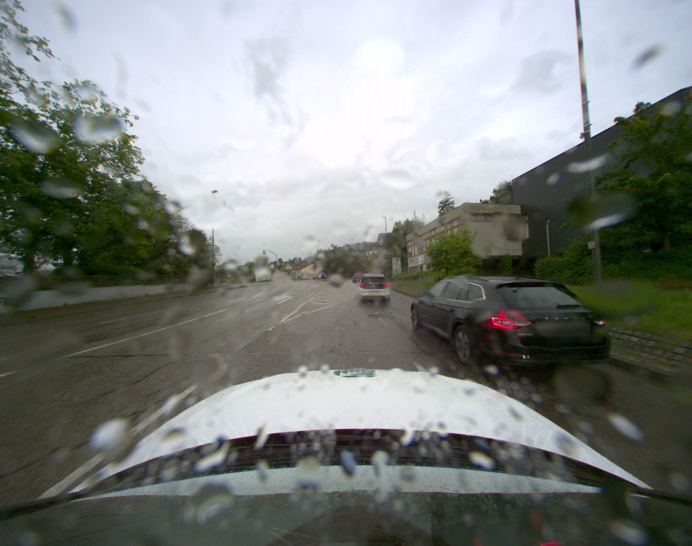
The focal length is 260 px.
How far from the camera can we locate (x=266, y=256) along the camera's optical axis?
5491 centimetres

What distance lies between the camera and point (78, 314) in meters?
11.4

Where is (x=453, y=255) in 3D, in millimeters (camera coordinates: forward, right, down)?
(13921, 5504, -875)

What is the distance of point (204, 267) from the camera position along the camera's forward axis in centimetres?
2644

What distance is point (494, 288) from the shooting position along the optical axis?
3.80 m

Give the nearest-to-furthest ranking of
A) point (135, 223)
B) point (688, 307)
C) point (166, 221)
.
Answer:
point (688, 307) → point (135, 223) → point (166, 221)

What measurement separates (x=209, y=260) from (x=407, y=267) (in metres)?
29.3

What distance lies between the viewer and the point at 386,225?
41.1 metres

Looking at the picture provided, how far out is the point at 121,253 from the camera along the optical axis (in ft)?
60.7

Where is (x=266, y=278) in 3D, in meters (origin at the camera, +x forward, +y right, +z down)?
(53.22, -17.42, 1.39)

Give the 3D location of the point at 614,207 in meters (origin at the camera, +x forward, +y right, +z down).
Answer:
(11.87, 12.12, -2.92)

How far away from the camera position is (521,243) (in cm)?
2494

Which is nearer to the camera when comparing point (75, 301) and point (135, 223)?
point (75, 301)

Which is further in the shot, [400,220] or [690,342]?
[400,220]

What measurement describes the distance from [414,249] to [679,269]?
27246 millimetres

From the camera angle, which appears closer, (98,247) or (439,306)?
(439,306)

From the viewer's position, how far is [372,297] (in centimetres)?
1327

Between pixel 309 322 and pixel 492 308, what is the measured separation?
18.5 ft

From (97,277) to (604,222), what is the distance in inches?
1073

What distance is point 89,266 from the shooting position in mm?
16171

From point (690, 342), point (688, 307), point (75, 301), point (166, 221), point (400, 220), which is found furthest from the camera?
point (400, 220)

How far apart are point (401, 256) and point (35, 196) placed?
132 ft

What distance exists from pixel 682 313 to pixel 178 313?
1476 cm
